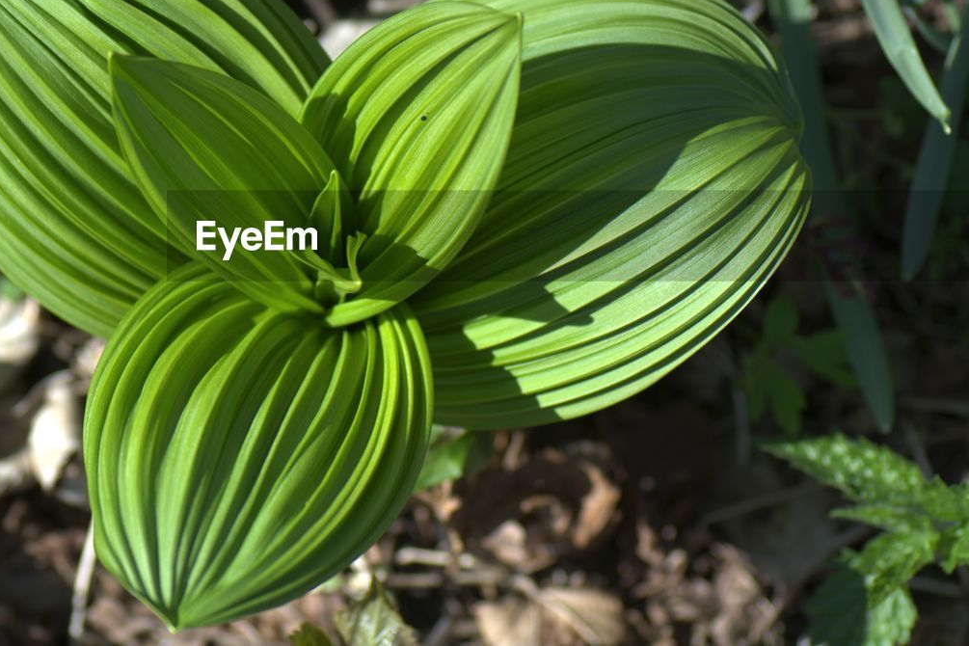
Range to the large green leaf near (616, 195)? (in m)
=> 0.412 m
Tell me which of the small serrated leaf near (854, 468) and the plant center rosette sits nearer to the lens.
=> the plant center rosette
